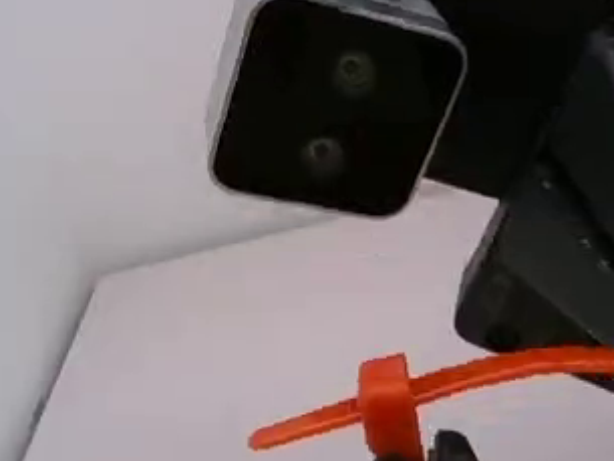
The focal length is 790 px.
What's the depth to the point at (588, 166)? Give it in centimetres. 12.5 centimetres.
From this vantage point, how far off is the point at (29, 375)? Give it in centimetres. 79.0 centimetres.
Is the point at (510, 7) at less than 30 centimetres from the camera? Yep.
